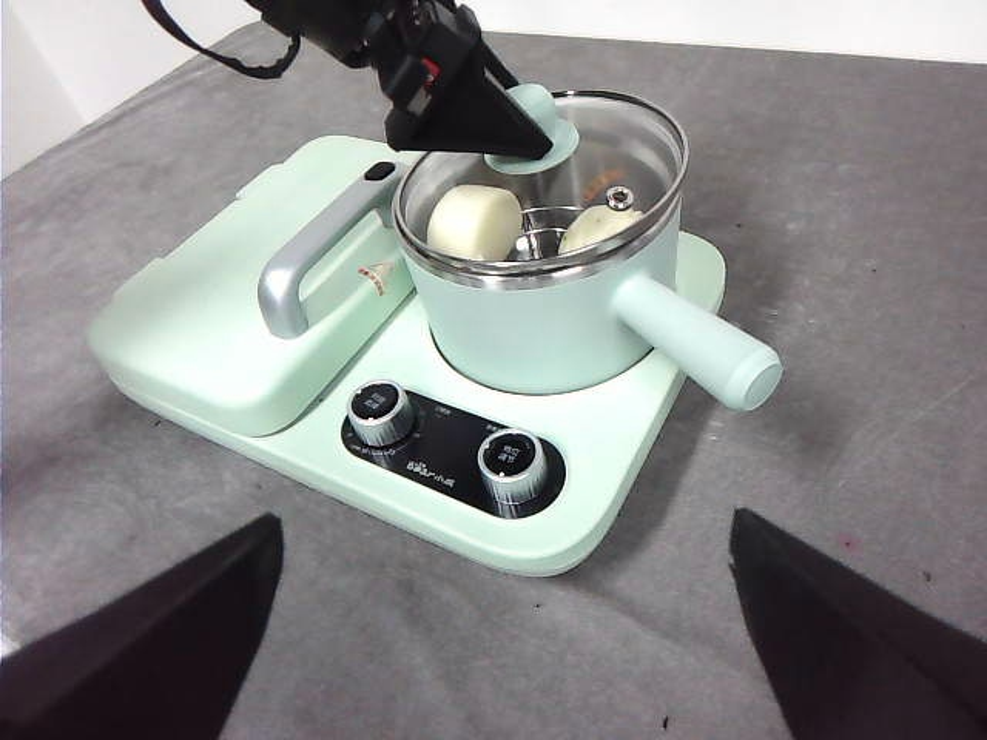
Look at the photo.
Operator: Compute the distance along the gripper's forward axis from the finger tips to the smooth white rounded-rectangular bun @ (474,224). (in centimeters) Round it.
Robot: 29
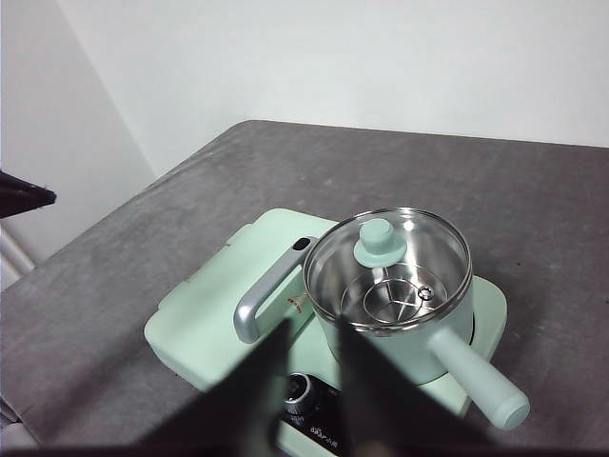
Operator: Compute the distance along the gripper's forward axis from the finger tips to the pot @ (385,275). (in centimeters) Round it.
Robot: 29
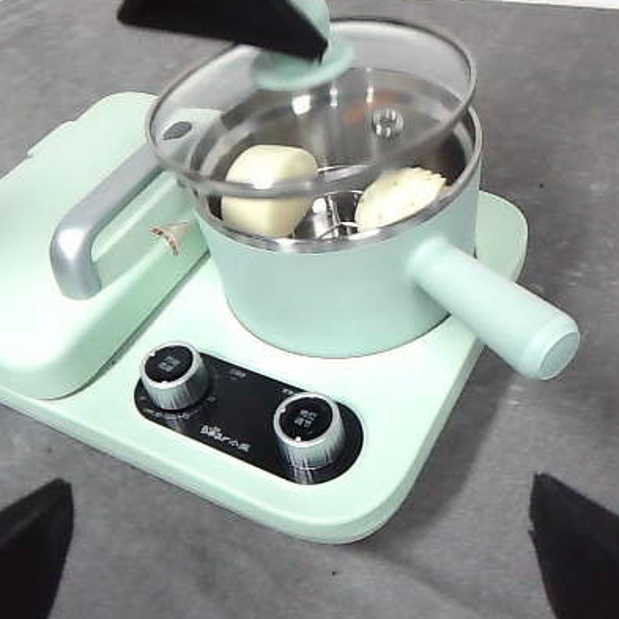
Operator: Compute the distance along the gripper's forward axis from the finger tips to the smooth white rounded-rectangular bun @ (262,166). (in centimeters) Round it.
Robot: 29
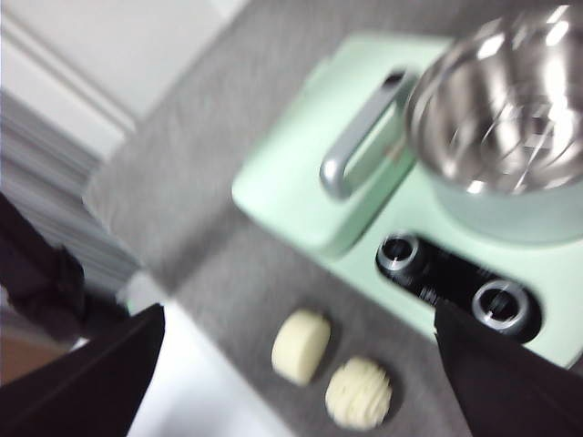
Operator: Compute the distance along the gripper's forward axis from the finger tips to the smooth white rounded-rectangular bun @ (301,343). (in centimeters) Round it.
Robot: 21
